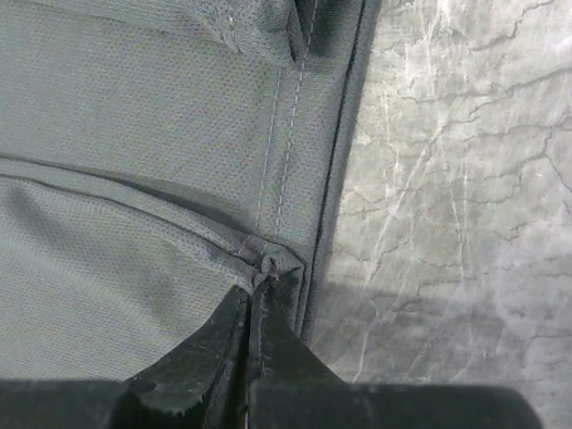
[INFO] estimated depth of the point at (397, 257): 14 centimetres
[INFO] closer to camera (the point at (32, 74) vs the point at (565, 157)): the point at (565, 157)
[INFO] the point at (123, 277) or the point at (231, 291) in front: the point at (231, 291)
